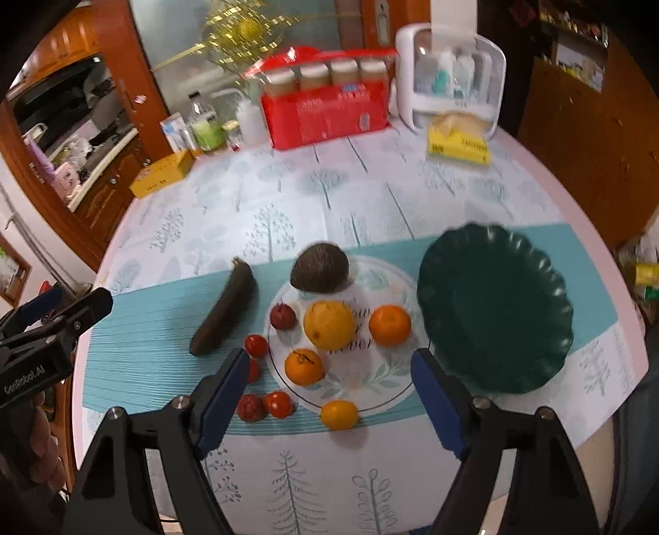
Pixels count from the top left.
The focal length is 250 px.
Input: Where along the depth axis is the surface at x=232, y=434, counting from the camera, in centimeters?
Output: 22.9 centimeters
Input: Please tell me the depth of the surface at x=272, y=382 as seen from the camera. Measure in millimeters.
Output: 259 millimeters
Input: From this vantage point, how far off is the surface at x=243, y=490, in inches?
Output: 7.6 inches
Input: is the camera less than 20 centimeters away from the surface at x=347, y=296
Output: No
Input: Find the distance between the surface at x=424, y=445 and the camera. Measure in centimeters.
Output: 20.5 centimeters
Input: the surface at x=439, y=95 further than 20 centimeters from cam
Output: Yes
